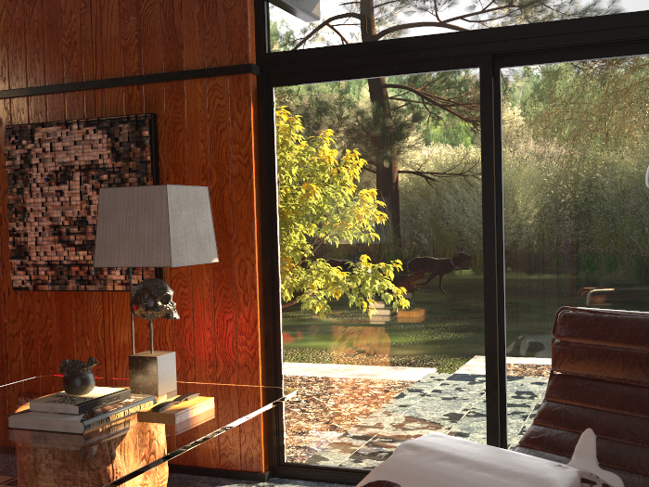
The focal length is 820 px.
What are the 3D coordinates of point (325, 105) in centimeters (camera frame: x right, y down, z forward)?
(1, -64, 381)

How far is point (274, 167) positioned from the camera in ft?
12.8

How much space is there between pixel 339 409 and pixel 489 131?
144 cm

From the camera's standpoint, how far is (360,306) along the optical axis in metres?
3.78

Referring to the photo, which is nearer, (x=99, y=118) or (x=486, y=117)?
(x=486, y=117)

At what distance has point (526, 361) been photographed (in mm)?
3549

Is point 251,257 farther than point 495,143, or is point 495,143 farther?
point 251,257

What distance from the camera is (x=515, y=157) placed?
3536 mm

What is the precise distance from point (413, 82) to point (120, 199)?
1486 mm

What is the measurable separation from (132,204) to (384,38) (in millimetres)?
1509

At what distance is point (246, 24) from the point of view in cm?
386

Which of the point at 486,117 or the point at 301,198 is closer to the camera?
the point at 486,117

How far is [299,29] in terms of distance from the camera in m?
3.85

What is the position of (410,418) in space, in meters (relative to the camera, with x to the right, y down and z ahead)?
(0.39, 0.79, 3.71)

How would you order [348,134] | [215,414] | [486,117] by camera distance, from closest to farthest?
[215,414] → [486,117] → [348,134]

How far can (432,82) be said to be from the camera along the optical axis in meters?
3.62

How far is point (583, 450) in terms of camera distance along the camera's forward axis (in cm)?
273

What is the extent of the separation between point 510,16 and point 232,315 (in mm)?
1849

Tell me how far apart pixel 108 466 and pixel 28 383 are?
4.23 feet

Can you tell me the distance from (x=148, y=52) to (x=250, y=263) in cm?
117

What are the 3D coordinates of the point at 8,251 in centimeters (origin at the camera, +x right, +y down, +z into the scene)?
(-170, 5, 444)

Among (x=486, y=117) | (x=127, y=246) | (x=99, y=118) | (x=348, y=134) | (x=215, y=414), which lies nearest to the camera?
(x=215, y=414)

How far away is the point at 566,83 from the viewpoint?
11.3 feet
